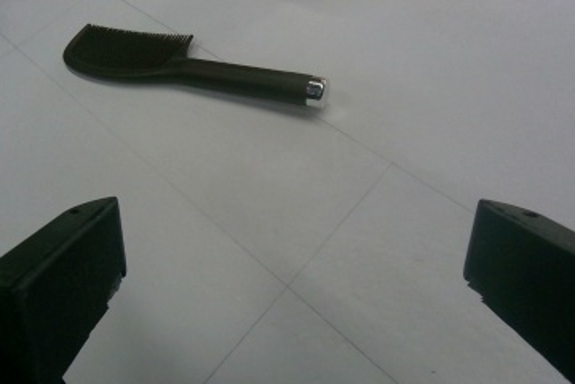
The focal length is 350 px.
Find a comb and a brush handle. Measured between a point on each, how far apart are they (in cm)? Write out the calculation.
Comb: at (111, 53), depth ~ 26.5 cm
Brush handle: at (286, 87), depth ~ 21.1 cm
Difference in the image plane ~ 13.7 cm
Depth difference = 26.5 - 21.1 = 5.4 cm
Distance = sqrt(difference in the image plane**2 + depth difference**2) = sqrt(13.7**2 + 5.4**2) = 14.7 cm
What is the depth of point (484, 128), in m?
0.20
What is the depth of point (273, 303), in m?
0.18
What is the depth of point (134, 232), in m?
0.20
